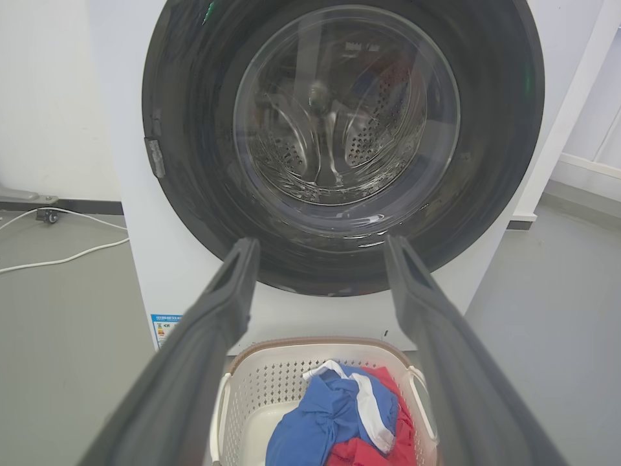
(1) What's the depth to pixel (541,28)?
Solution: 0.352 m.
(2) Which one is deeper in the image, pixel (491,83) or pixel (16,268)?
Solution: Pixel (16,268).
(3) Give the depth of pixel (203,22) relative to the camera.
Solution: 0.323 m.
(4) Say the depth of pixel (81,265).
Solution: 0.881 m.
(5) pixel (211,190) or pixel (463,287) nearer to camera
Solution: Pixel (211,190).
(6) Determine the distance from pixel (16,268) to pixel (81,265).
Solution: 0.152 m.
